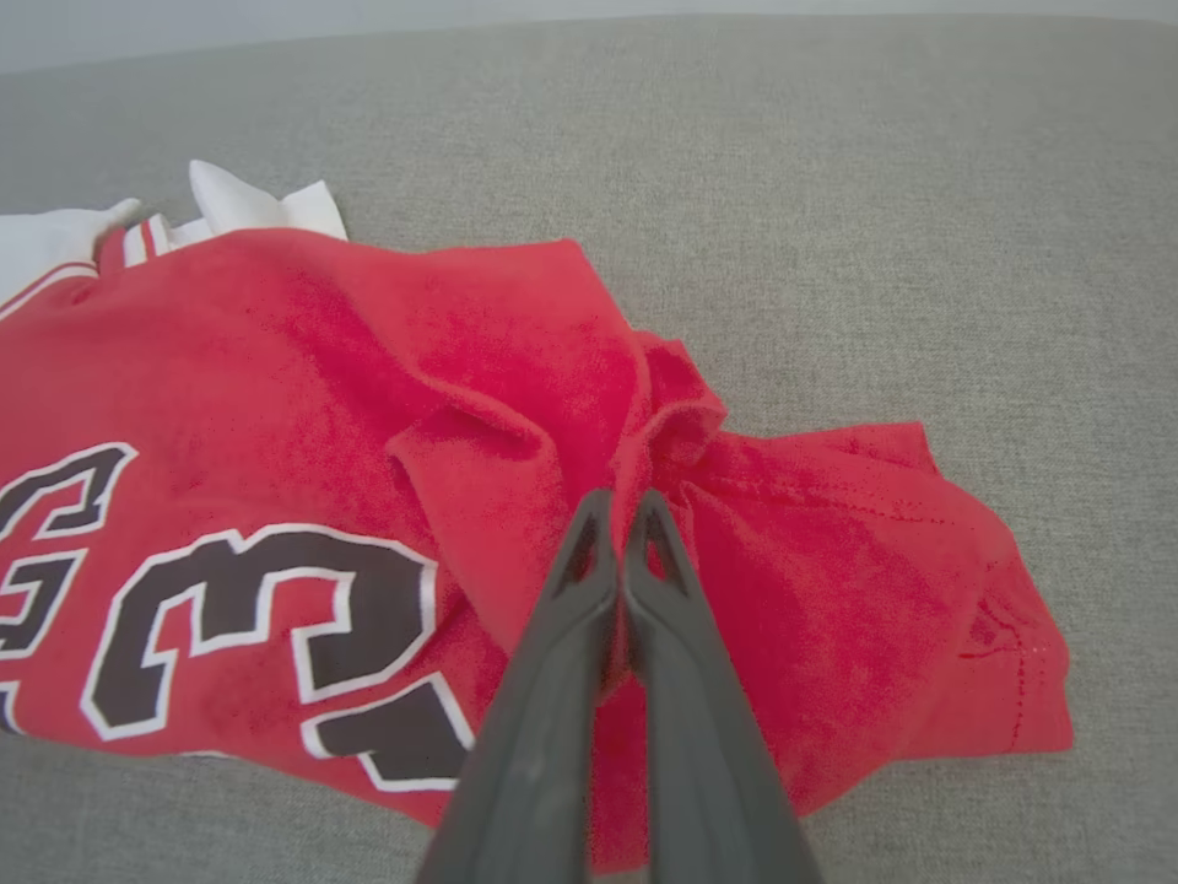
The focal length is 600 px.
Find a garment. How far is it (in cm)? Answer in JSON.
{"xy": [284, 370], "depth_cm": 16.1}
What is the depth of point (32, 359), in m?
0.174
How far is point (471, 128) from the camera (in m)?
0.244
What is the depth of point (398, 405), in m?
0.153
